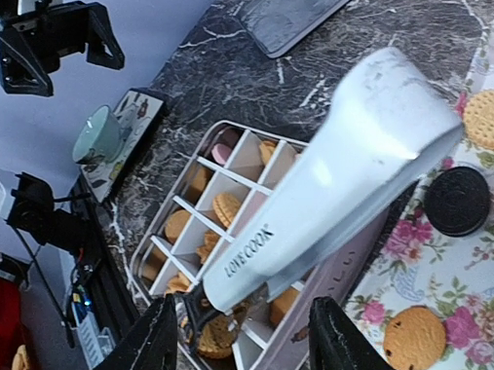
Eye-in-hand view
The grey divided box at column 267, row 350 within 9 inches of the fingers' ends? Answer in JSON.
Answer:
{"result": true}
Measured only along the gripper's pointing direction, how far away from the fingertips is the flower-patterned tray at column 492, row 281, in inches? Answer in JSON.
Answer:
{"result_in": 1.5}
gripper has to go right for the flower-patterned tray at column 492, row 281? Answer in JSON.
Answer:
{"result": true}
